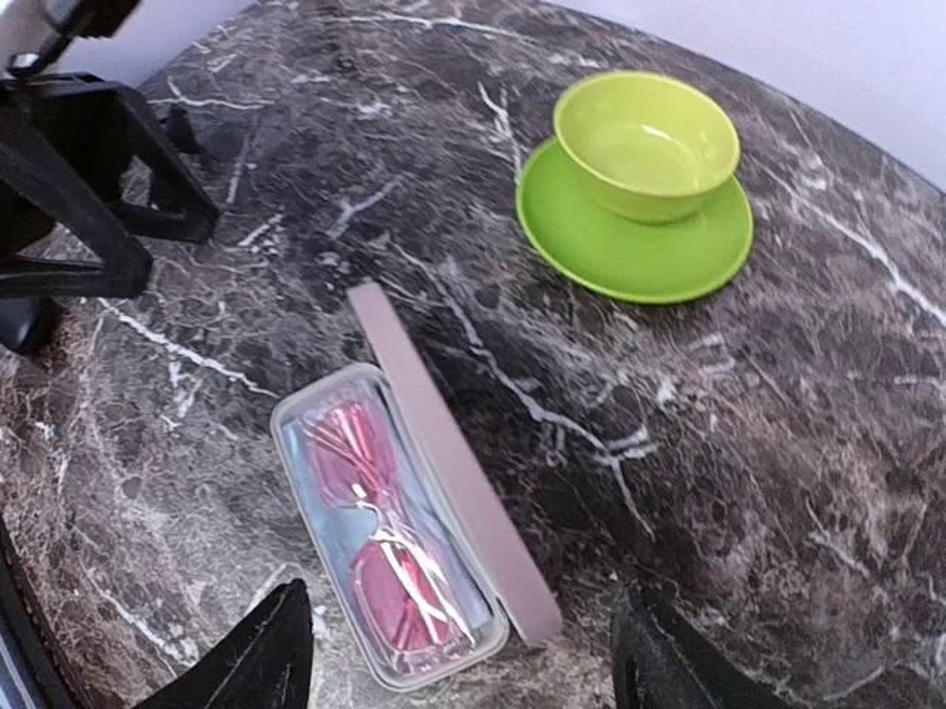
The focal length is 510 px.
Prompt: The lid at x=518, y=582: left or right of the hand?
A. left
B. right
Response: B

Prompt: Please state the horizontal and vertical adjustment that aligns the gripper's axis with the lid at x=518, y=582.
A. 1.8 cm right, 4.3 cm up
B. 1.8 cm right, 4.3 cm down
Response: B

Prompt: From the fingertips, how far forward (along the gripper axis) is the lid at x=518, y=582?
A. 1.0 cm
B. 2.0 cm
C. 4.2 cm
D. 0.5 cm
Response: C

